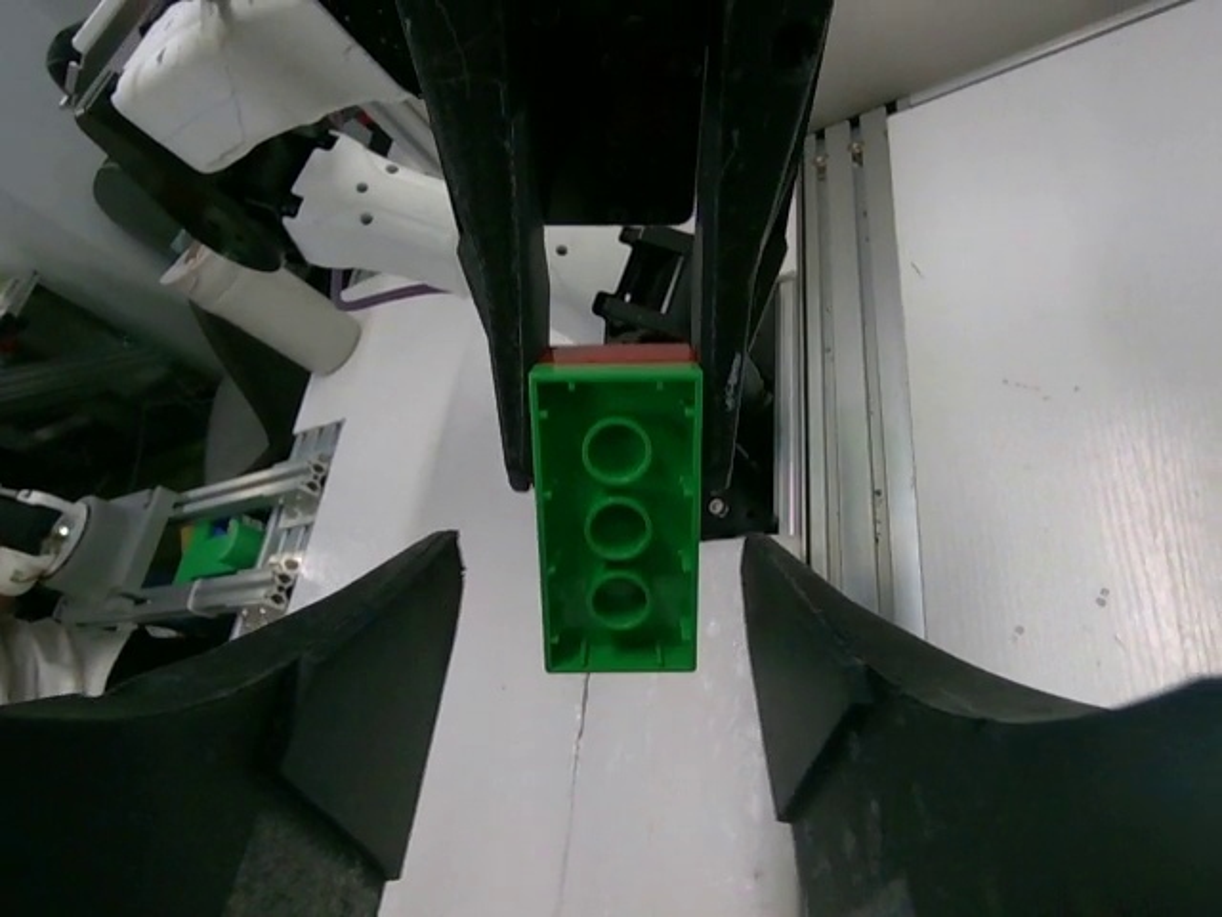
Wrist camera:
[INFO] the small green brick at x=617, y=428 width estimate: 0.031 metres
